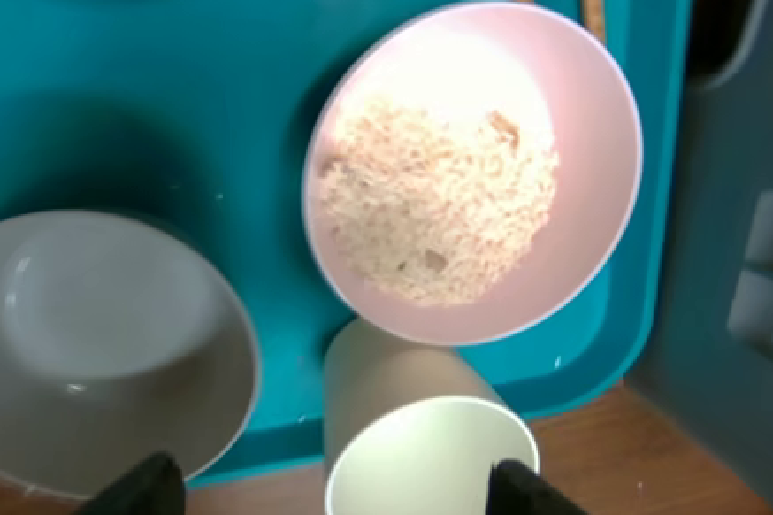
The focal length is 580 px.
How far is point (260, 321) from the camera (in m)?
0.257
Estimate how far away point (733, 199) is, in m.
0.220
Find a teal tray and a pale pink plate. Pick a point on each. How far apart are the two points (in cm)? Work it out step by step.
Teal tray: at (39, 94), depth ~ 20.8 cm
Pale pink plate: at (503, 50), depth ~ 21.3 cm
Difference across the image ~ 17.1 cm
Depth difference = 21.3 - 20.8 = 0.5 cm
Straight-line distance = sqrt(difference across the image**2 + depth difference**2) = sqrt(17.1**2 + 0.5**2) = 17.1 cm
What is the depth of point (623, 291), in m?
0.269
